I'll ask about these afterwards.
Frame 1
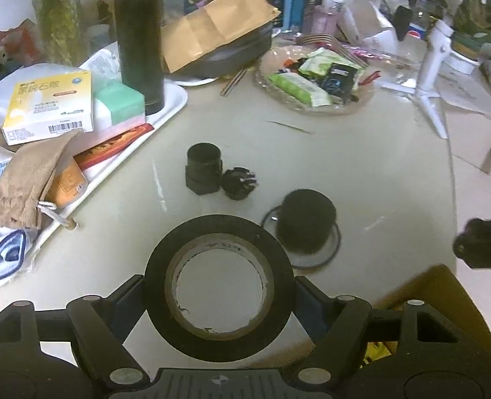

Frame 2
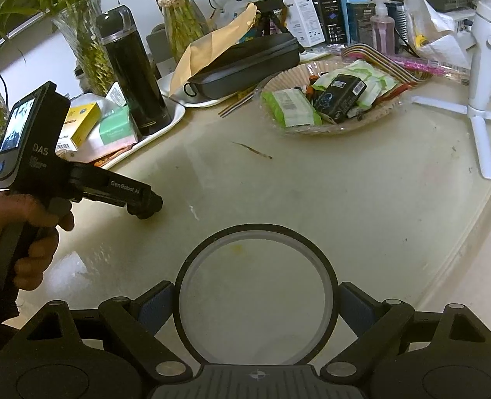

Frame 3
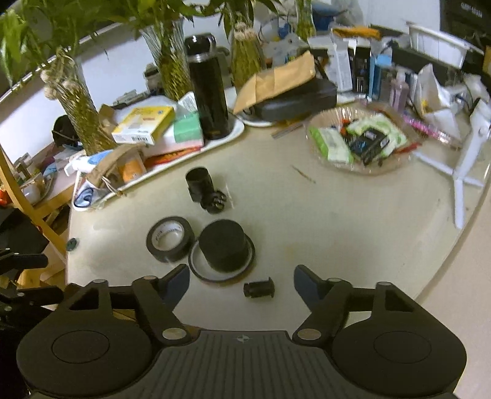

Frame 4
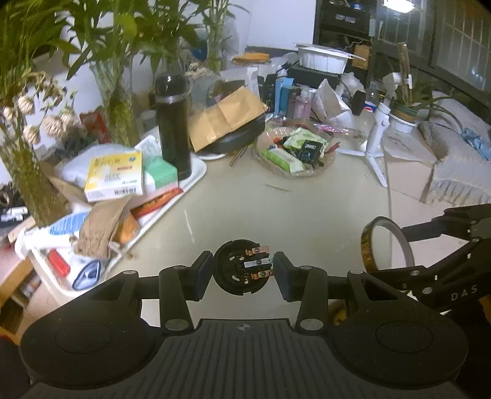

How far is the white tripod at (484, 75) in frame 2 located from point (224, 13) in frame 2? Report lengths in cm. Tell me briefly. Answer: Around 61.1 cm, point to point.
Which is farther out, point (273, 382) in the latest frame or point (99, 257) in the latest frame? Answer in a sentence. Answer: My answer is point (99, 257) in the latest frame.
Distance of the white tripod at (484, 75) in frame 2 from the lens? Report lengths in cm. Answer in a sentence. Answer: The white tripod at (484, 75) in frame 2 sits about 25.7 cm away.
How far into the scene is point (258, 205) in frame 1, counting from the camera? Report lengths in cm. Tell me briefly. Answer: About 36.7 cm from the camera.
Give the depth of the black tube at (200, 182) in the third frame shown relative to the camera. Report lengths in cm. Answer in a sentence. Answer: The depth is 34.9 cm.
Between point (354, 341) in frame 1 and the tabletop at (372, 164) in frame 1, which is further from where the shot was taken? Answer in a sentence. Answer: That's the tabletop at (372, 164) in frame 1.
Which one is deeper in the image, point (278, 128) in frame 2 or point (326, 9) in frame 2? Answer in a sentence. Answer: I'd go with point (326, 9) in frame 2.
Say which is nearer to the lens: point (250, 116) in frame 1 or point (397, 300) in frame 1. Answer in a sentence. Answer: The nearer one is point (397, 300) in frame 1.
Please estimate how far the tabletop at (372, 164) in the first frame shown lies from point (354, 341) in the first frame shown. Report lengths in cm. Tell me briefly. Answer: Somewhere around 41.0 cm.
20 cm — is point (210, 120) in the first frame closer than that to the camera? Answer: no
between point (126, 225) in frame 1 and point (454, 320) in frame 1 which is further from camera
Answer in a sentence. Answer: Point (126, 225) in frame 1 is further.
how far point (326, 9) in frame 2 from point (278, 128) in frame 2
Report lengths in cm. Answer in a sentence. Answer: My estimate is 39.8 cm.
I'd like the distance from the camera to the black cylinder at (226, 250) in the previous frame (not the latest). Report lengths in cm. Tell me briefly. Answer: Close to 26.5 cm.
